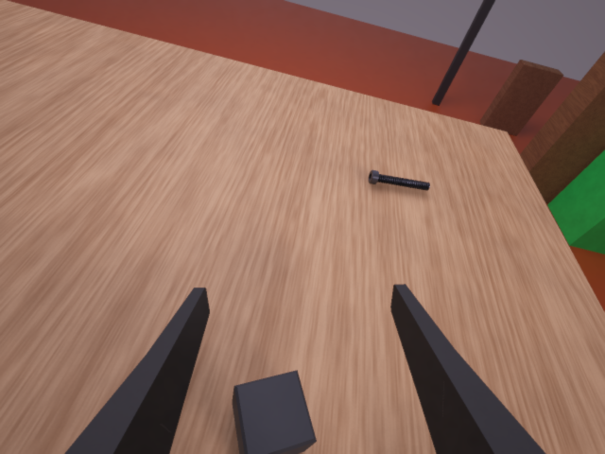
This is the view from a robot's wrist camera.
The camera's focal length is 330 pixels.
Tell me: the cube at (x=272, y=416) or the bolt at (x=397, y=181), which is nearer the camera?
the cube
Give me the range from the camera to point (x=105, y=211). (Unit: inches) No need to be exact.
9 in
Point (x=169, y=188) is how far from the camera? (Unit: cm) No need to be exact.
24 cm
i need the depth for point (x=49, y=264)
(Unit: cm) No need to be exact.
19 cm
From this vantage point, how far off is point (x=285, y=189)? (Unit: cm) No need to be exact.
27 cm
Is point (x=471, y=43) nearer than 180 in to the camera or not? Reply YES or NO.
YES
